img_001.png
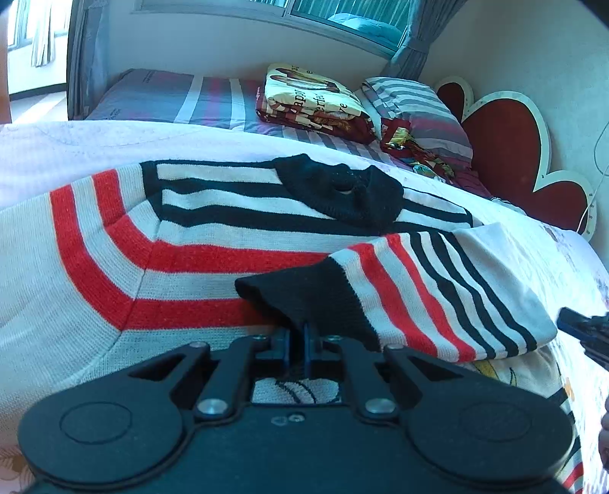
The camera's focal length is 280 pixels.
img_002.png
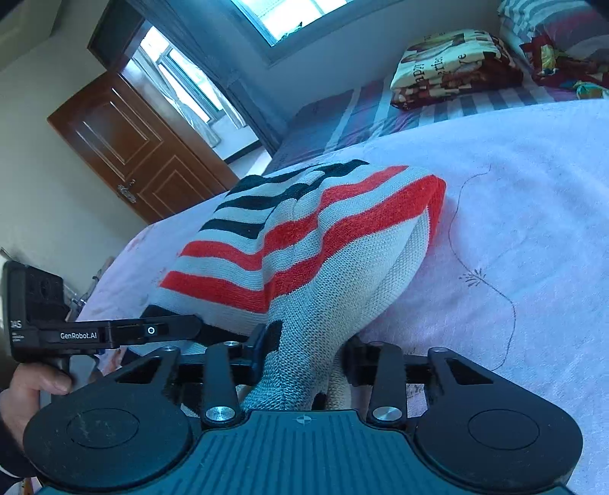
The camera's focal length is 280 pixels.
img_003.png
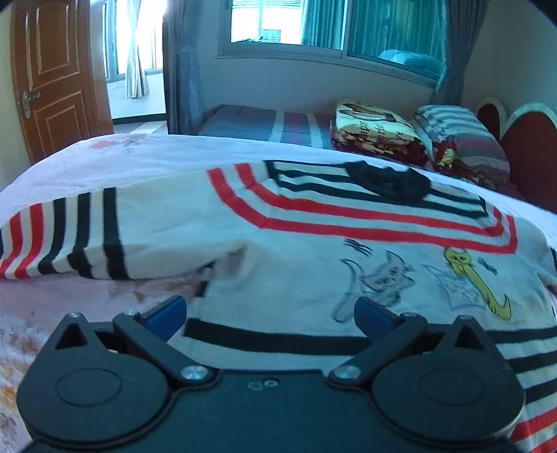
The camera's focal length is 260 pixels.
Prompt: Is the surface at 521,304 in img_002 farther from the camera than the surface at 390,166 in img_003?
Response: No.

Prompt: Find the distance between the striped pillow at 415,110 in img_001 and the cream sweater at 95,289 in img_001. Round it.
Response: Roughly 139 cm.

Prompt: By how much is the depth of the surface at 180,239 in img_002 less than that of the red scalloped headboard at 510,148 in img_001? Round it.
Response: 65 cm.

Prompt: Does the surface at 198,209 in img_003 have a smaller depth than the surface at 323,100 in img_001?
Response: Yes.

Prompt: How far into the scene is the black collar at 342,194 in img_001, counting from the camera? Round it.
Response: Roughly 26 cm.

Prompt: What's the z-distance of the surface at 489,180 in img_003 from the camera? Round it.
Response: Roughly 100 cm.

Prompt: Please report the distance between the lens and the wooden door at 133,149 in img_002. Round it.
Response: Roughly 181 cm.

